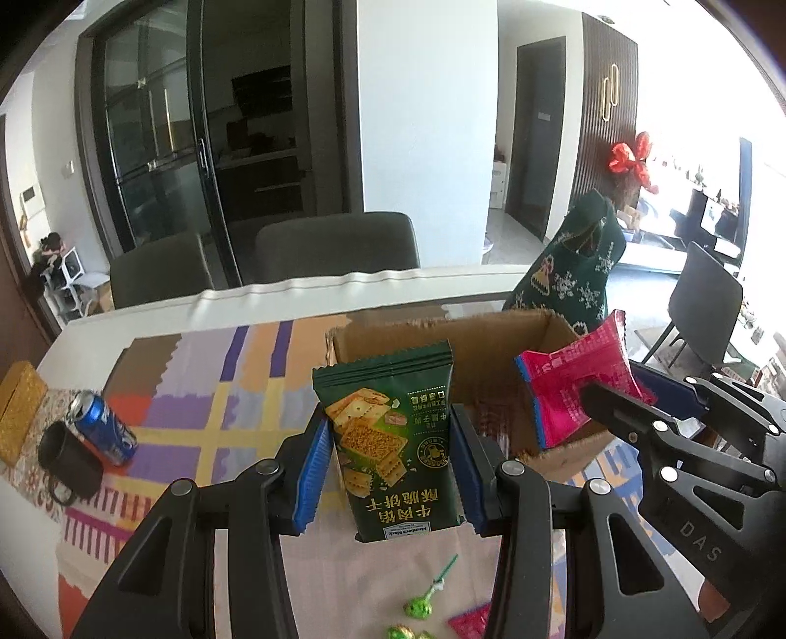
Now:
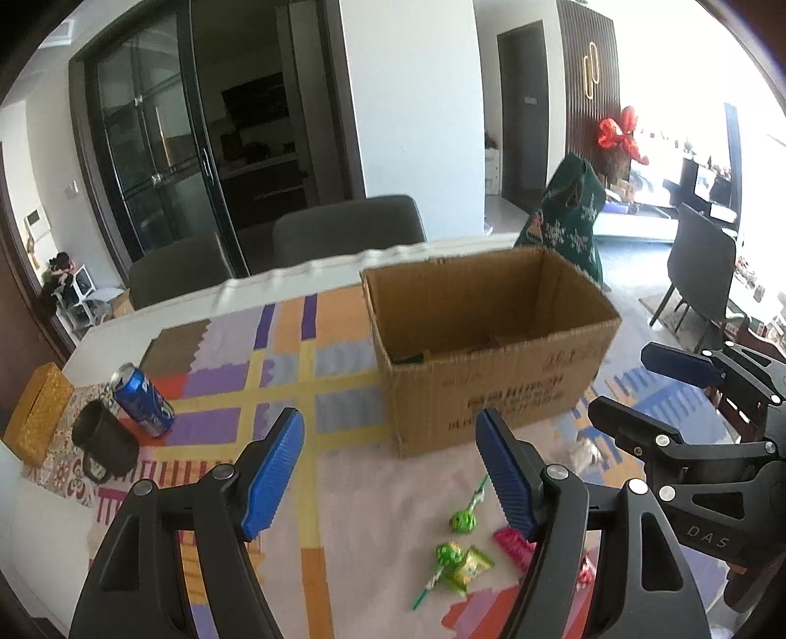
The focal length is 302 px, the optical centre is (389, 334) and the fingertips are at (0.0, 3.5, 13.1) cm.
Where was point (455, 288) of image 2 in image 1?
[441, 351]
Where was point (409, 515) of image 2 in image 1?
[364, 591]
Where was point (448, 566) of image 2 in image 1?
out of view
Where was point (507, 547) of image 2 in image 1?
[462, 634]
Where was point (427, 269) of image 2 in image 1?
[408, 332]
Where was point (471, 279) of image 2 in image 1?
[461, 343]
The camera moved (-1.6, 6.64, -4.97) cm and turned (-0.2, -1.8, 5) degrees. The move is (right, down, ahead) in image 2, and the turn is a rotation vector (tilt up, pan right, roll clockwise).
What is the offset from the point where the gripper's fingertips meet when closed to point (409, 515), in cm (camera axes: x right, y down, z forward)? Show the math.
In image 1: (364, 591)
Lens distortion: too large to triangulate
Estimated depth ~ 25.8 cm
Right of the camera ~ 2.0 cm
Down from the camera ~ 17.8 cm
From the fingertips = (right, down, depth) - fingertips = (2.0, 17.8, 25.8) - (0.0, 3.5, 13.1) = (2.0, 14.3, 12.7) cm
Would the fingertips close on that exact spot? no
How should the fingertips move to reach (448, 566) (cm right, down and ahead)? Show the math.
In image 1: out of view, so can't triangulate
Estimated depth ~ 20.6 cm
Right of the camera ~ 5.2 cm
Down from the camera ~ 20.5 cm
From the fingertips = (right, down, depth) - fingertips = (5.2, 20.5, 20.6) - (0.0, 3.5, 13.1) = (5.2, 17.0, 7.5) cm
Would the fingertips close on that exact spot? no
